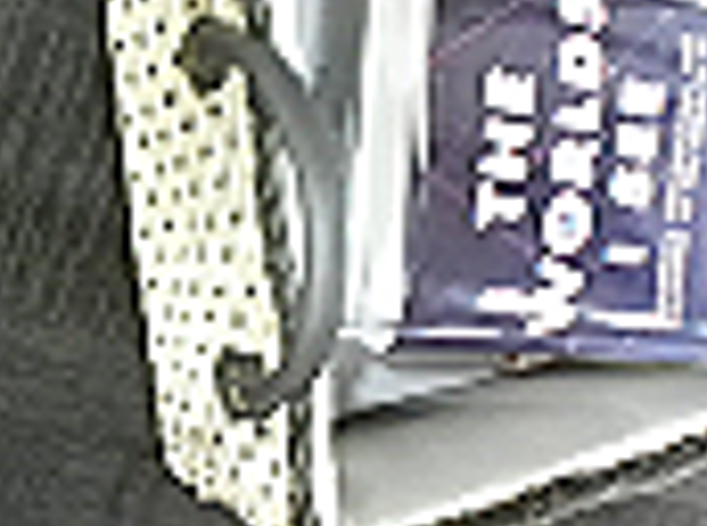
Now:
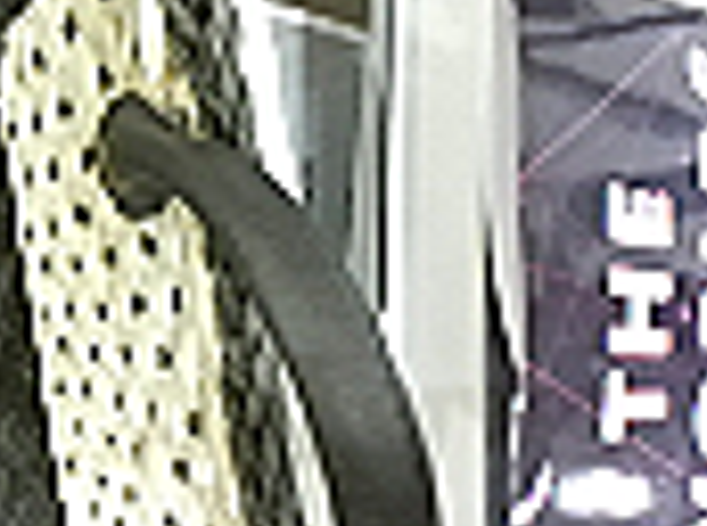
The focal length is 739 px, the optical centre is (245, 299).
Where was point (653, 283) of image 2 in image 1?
[517, 132]
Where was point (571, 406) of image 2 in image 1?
[454, 200]
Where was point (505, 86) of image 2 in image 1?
[426, 8]
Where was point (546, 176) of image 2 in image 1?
[451, 64]
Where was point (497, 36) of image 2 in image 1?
out of view
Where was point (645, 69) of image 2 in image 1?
[531, 0]
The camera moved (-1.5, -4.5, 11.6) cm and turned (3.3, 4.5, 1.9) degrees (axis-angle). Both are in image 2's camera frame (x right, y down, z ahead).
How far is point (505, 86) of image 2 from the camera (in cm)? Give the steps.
In image 1: (426, 8)
Lens distortion: small
Without the rotation = (426, 8) rotated by (-3.3, -4.5, -1.9) degrees = (354, 55)
Disparity in x = 354 - 505 = -151 px
Pixels from centre = 354 - 245 = 109 px
Depth = (focal length × move right - pixels from centre × move ahead) / disparity = (739 × (-1.5) - 109 × 11.6) / (-151) = (-1108.5 - 1264.4) / (-151) = -2372.9 / (-151) = 15.7 cm
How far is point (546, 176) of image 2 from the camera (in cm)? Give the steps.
In image 1: (451, 64)
Lens distortion: small
Without the rotation = (451, 64) rotated by (-3.3, -4.5, -1.9) degrees = (380, 108)
Disparity in x = 380 - 546 = -166 px
Pixels from centre = 380 - 245 = 135 px
Depth = (focal length × move right - pixels from centre × move ahead) / disparity = (739 × (-1.5) - 135 × 11.6) / (-166) = (-1108.5 - 1566) / (-166) = -2674.5 / (-166) = 16.1 cm
